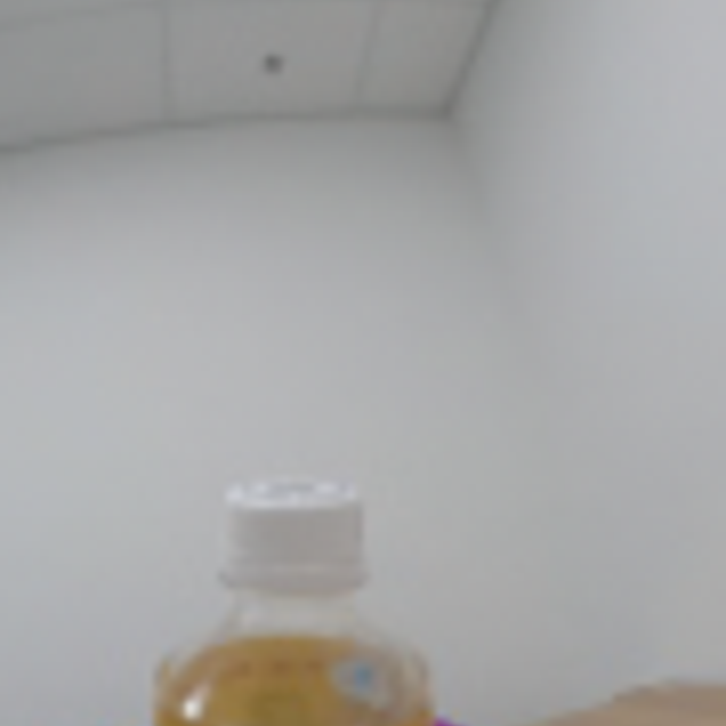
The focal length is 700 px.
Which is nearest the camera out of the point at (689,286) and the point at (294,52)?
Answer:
The point at (689,286)
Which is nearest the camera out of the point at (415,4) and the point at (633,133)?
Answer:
The point at (633,133)
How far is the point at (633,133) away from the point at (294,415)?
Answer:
~1.06 metres
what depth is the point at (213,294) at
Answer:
~1.85 metres
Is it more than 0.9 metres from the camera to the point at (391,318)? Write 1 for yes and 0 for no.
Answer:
1
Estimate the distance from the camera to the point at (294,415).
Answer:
~1.76 metres
